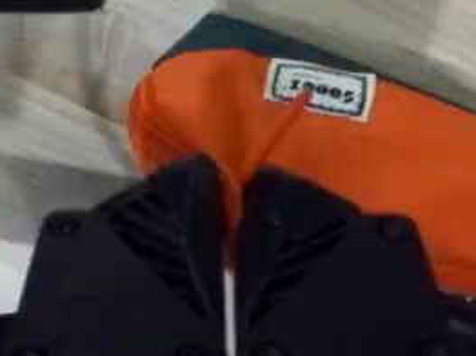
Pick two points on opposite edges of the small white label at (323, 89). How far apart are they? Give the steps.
Physical span: about 3.5 cm
Endpoints: (265, 79), (371, 98)
Apparent span = sqrt((371 - 265)^2 + (98 - 79)^2) = 108 px
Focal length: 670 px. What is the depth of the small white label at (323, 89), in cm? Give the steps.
Distance = focal length * physical span / apparent span = 670 * 3.5 / 108 = 21.7 cm
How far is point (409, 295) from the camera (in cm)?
14.1
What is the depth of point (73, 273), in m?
0.147
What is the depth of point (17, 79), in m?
0.289
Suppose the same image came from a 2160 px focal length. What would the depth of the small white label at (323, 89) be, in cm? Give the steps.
Distance = focal length * physical span / apparent span = 2160 * 3.5 / 108 = 70.0 cm
